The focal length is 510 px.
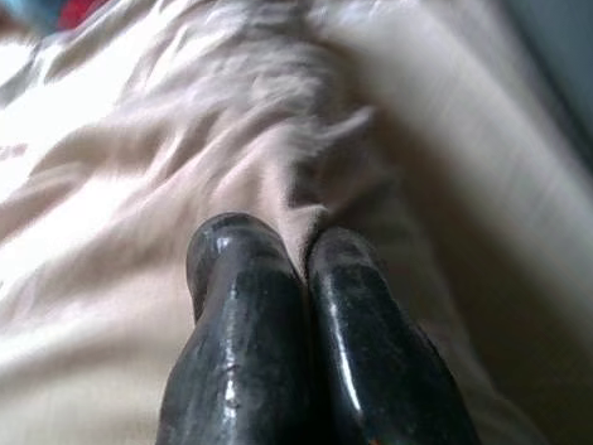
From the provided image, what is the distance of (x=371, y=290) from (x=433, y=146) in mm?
335

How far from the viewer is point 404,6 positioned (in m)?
0.501

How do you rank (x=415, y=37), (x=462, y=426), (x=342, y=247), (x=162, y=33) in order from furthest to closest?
(x=415, y=37), (x=162, y=33), (x=342, y=247), (x=462, y=426)

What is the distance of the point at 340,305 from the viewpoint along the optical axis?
0.067 meters

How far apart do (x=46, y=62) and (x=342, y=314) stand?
0.465 m

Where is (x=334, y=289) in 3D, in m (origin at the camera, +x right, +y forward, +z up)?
(0.005, 0.069, -0.009)

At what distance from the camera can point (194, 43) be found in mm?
340

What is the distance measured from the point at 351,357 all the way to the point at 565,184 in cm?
31.6

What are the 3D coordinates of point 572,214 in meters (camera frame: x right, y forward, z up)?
(0.169, 0.312, 0.005)

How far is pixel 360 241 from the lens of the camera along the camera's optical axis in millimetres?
87

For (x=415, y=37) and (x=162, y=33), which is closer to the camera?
(x=162, y=33)

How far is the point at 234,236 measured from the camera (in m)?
0.081

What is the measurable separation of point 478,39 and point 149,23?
0.282 meters

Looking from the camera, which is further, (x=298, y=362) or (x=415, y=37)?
(x=415, y=37)

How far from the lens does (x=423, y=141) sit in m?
0.389

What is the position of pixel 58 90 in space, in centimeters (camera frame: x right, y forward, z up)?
(-19.6, 40.8, 10.9)

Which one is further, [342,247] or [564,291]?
[564,291]

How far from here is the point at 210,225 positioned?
95 mm

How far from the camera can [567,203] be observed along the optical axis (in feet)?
1.041

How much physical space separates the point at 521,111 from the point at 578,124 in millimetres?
67

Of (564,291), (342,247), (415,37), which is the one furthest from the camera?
(415,37)

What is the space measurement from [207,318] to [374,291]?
0.073 feet

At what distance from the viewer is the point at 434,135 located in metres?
0.389
